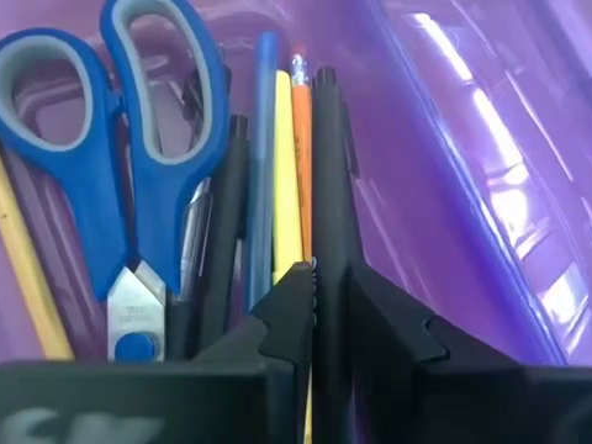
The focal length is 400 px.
lens-to-thin black pen at pixel <327, 172> distance - 0.129 m
farther item, point <4, 117> vs point <588, 352> - point <588, 352>
camera depth of point <565, 193> - 0.189 m
range to point <544, 112> - 0.200 m
